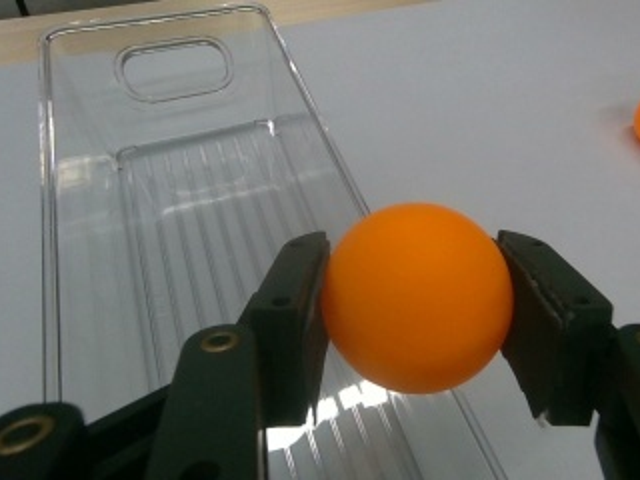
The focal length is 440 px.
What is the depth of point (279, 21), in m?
0.349
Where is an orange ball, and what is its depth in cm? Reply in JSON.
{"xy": [419, 295], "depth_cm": 7.1}
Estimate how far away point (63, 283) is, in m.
0.204
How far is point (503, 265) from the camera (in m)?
0.078
